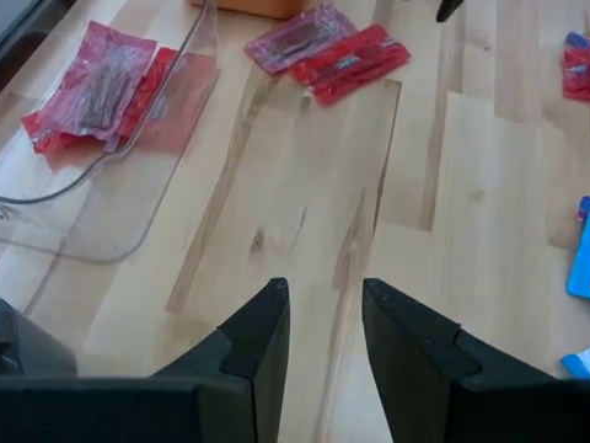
If the camera image were flipped horizontally, on which side of the packet seen at (363, 57) would the pink wrapper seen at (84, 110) appear, right or left?
right
To move the pink wrapper away from the middle of the image, do I slide it left or right?
left
